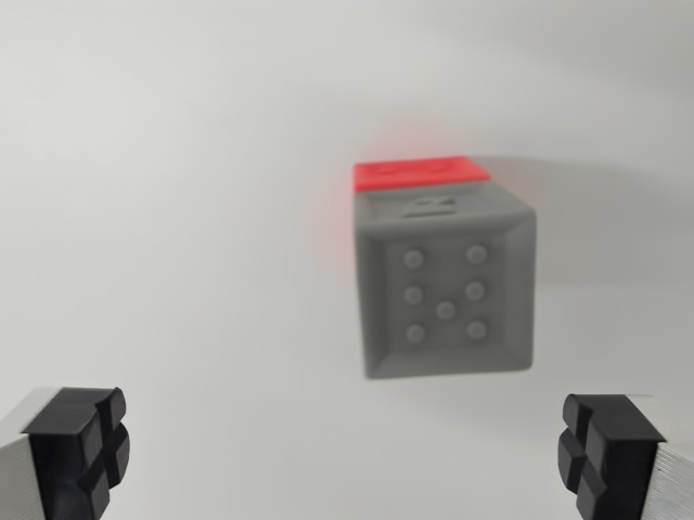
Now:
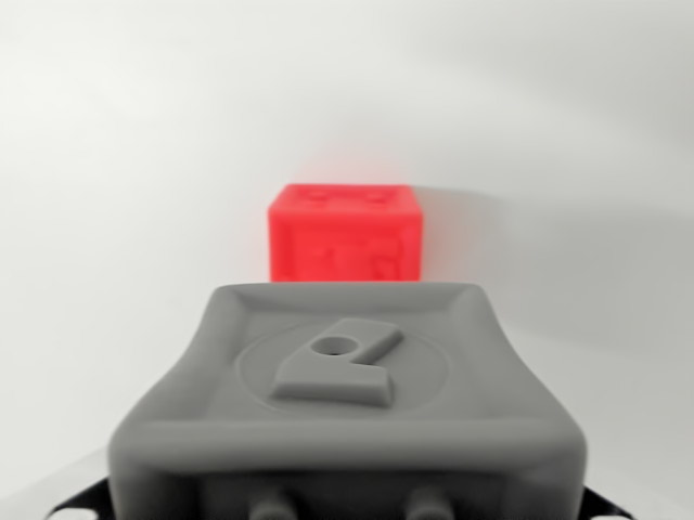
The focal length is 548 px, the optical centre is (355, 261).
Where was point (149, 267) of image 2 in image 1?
[235, 247]
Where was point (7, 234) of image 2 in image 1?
[109, 227]
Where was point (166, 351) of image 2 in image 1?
[253, 322]
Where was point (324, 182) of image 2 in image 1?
[387, 159]
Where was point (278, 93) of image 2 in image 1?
[343, 82]
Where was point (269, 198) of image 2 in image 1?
[339, 177]
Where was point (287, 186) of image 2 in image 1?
[356, 166]
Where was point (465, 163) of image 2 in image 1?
[513, 131]
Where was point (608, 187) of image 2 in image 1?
[643, 144]
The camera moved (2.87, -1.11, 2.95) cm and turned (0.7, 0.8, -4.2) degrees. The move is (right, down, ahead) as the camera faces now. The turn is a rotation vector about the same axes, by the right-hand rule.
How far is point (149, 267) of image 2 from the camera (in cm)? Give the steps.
In image 1: (235, 247)
Lens distortion: small
Corrected for the turn = (235, 247) rotated by (-0.7, -0.8, 4.2) degrees = (228, 245)
Shift in x = 228 − 149 = 79 px
Pixels from centre = 228 − 355 = -127 px
Depth = (focal length × move right − pixels from centre × move ahead) ÷ shift = (548 × 2.87 − (-127) × 2.95) ÷ 79 = (1572.76 − (-374.65)) ÷ 79 = 1947.41 ÷ 79 = 24.7 cm
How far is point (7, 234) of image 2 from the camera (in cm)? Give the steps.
In image 1: (109, 227)
Lens distortion: small
Corrected for the turn = (109, 227) rotated by (-0.7, -0.8, 4.2) degrees = (103, 215)
Shift in x = 103 − 7 = 96 px
Pixels from centre = 103 − 355 = -252 px
Depth = (focal length × move right − pixels from centre × move ahead) ÷ shift = (548 × 2.87 − (-252) × 2.95) ÷ 96 = (1572.76 − (-743.4)) ÷ 96 = 2316.16 ÷ 96 = 24.1 cm
